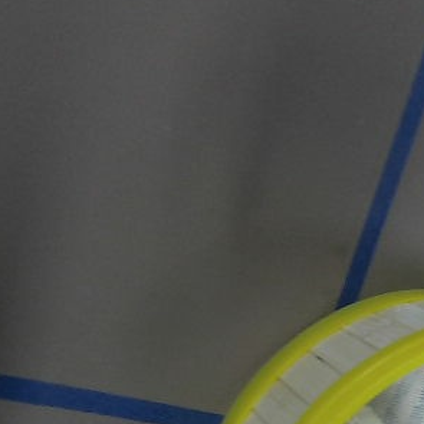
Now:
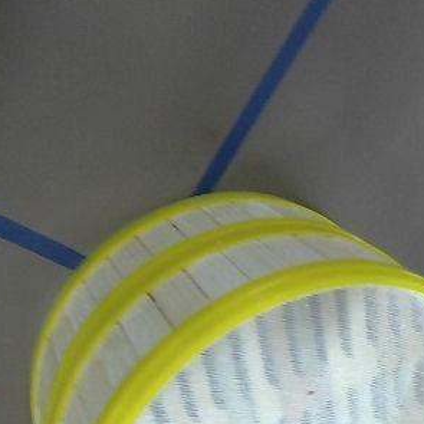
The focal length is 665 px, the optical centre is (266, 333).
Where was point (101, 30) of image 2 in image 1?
[198, 170]
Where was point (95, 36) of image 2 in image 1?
[193, 178]
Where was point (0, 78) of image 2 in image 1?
[102, 250]
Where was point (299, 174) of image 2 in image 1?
out of view
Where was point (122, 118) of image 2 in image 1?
[238, 256]
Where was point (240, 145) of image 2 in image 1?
[371, 251]
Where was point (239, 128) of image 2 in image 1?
[366, 232]
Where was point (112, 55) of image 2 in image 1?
[215, 192]
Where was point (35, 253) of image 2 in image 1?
out of view
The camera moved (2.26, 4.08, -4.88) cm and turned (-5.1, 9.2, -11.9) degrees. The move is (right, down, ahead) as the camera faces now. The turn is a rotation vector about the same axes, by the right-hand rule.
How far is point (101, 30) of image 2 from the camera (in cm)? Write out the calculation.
Same point in image 1: (198, 170)
Lens distortion: small
Without the rotation = (198, 170) rotated by (5.1, -9.2, 11.9) degrees = (129, 78)
Disparity in y = 78 - 30 = 48 px
Pixels from centre = 78 - 333 = -255 px
Depth = (focal length × move down - pixels from centre × move ahead) / disparity = (665 × 4.08 - (-255) × (-4.88)) / 48 = (2713.2 - 1244.4) / 48 = 1468.8 / 48 = 30.6 cm
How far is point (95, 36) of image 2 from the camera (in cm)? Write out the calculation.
Same point in image 1: (193, 178)
Lens distortion: small
Without the rotation = (193, 178) rotated by (5.1, -9.2, 11.9) degrees = (122, 85)
Disparity in y = 85 - 36 = 49 px
Pixels from centre = 85 - 333 = -248 px
Depth = (focal length × move down - pixels from centre × move ahead) / disparity = (665 × 4.08 - (-248) × (-4.88)) / 49 = (2713.2 - 1210.24) / 49 = 1502.96 / 49 = 30.7 cm
